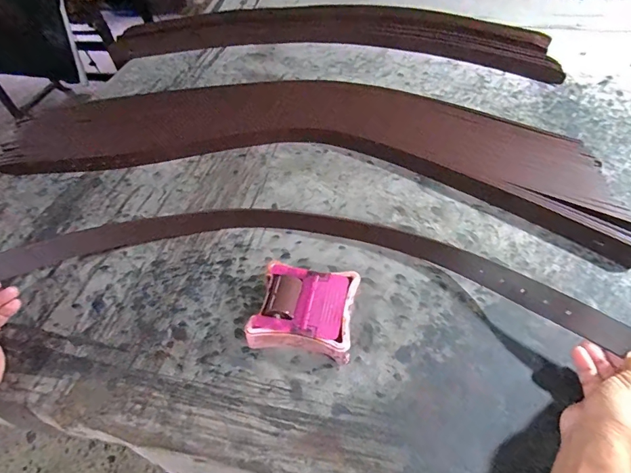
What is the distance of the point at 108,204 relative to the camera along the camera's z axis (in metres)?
0.624

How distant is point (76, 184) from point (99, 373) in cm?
36.1

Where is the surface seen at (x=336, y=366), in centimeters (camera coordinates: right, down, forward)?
(2.3, 14.6, 44.2)

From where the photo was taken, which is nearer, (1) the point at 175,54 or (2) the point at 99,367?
(2) the point at 99,367

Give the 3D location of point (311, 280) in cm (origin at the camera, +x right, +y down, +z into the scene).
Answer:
(-0.5, 5.3, 47.8)

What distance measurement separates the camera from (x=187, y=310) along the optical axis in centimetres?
49.6

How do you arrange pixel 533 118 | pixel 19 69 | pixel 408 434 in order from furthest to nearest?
pixel 19 69 > pixel 533 118 > pixel 408 434

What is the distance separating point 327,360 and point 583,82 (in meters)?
0.739

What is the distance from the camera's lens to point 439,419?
0.405 metres

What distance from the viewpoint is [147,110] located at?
772 millimetres

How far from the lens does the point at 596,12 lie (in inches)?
36.52

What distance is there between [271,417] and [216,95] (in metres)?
0.611

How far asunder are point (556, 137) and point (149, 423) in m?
0.679

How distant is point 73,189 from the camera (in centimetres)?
64.9

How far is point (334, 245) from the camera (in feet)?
1.818

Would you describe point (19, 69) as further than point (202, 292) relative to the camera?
Yes

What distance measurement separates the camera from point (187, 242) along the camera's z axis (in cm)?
56.8

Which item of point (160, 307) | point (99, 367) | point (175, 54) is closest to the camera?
point (99, 367)

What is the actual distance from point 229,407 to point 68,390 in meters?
0.180

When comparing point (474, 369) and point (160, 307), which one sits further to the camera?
point (160, 307)

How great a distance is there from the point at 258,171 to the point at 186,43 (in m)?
0.523

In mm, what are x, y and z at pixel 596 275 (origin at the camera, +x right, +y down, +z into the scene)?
(361, 49, 502)

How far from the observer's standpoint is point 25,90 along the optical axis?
80.94 inches
